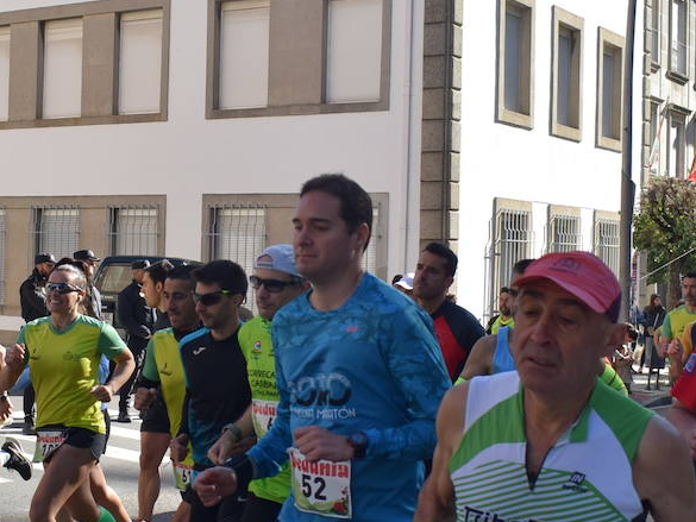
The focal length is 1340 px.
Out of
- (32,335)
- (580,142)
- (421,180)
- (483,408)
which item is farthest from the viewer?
(580,142)

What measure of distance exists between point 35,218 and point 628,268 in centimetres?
1182

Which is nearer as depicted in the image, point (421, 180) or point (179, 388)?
point (179, 388)

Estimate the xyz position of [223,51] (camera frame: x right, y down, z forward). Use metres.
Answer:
(-2.27, -3.80, 24.16)

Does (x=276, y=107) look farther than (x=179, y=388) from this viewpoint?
Yes

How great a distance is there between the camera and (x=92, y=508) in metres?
7.16

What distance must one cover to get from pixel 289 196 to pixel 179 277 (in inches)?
647

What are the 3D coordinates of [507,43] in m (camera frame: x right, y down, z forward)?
(2.90, -3.99, 24.77)

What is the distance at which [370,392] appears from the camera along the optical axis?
404 centimetres

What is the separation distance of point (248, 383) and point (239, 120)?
59.3ft

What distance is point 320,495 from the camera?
396 cm

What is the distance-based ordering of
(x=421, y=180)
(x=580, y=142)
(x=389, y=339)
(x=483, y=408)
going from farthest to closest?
(x=580, y=142), (x=421, y=180), (x=389, y=339), (x=483, y=408)

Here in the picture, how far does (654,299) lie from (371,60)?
30.8 feet

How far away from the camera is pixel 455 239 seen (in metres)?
22.4

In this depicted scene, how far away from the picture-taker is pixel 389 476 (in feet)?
13.2

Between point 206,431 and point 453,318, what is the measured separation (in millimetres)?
1891

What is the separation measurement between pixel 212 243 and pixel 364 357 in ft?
66.3

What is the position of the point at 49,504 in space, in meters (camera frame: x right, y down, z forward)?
(-1.53, 1.26, 6.77)

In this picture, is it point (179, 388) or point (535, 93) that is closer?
point (179, 388)

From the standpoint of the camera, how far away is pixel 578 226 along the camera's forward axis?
27.7 metres

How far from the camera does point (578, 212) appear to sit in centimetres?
2771

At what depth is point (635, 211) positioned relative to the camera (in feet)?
98.0

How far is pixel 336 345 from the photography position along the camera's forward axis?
4057mm
